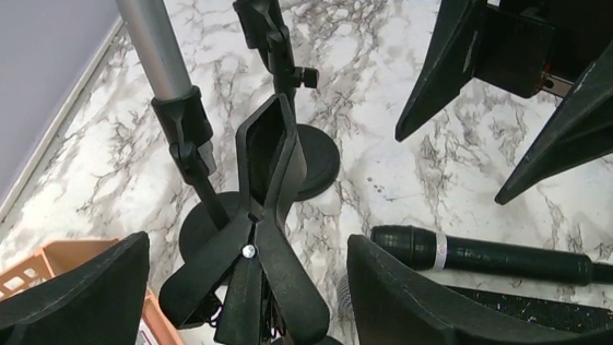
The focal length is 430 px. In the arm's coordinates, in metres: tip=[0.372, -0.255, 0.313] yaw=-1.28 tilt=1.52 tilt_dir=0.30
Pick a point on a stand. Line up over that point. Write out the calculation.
Stand: at (259, 270)
Spot straight below the gripper: (247, 245)
Offset right in the picture: about 0.005 m
Offset up in the picture: about -0.013 m
Picture right, in the arm's axes = (cos(yaw), sin(yaw)) = (cos(-1.28), sin(-1.28)) = (0.287, -0.958)
Picture up, in the arm's axes = (-sin(yaw), cos(yaw)) = (0.958, 0.287)
Move = offset right * picture right + offset up * picture up = 0.005 * (0.287, -0.958) + (-0.013) * (0.958, 0.287) = (-0.011, -0.009) m
Goal = tip + move = (0.372, -0.255) + (-0.011, -0.009) = (0.361, -0.264) m
Length of the move = sqrt((-0.011)^2 + (-0.009)^2) = 0.014 m
Lined up already (within 0.02 m)? 0.014 < 0.02, so yes
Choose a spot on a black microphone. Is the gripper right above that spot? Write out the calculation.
Black microphone: at (420, 248)
Spot straight below the gripper: (247, 245)
Offset right in the picture: about 0.119 m
Offset up in the picture: about 0.128 m
Picture right, in the arm's axes = (cos(yaw), sin(yaw)) = (cos(-1.28), sin(-1.28)) = (0.287, -0.958)
Picture up, in the arm's axes = (-sin(yaw), cos(yaw)) = (0.958, 0.287)
Move = offset right * picture right + offset up * picture up = 0.119 * (0.287, -0.958) + 0.128 * (0.958, 0.287) = (0.157, -0.077) m
Goal = tip + move = (0.372, -0.255) + (0.157, -0.077) = (0.529, -0.332) m
Length of the move = sqrt(0.157^2 + (-0.077)^2) = 0.175 m
Lined up (within 0.02 m)? 0.175 >= 0.02, so no
